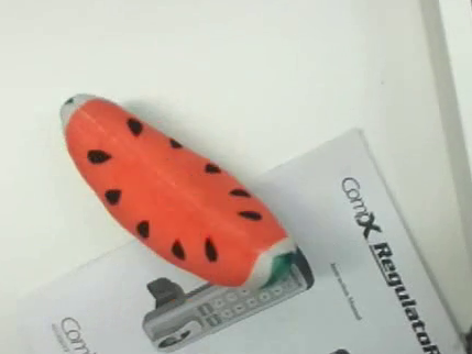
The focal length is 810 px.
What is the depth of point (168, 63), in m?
0.419
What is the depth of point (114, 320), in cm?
44.3
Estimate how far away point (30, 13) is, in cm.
41.7
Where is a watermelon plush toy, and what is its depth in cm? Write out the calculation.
Position in the image: (177, 199)
Edge pixels: (138, 237), (200, 155)
Apparent span = sqrt((200 - 138)^2 + (237 - 155)^2) = 103 px
Real span: about 5.0 cm
Depth = focal length * real span / apparent span = 810 * 5.0 / 103 = 39.3 cm
